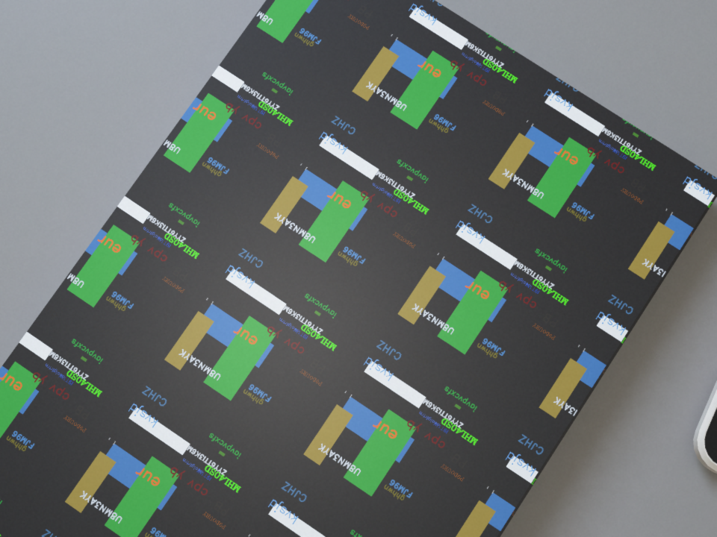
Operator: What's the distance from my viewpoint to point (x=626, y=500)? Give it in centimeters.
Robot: 41.3
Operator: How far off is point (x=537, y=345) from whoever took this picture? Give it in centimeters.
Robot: 40.4
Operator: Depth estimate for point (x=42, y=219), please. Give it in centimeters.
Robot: 43.0
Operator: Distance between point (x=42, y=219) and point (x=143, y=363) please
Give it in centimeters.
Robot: 6.9
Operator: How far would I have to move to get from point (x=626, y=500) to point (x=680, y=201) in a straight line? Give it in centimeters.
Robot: 10.3
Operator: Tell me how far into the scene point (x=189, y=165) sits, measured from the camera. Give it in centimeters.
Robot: 41.4
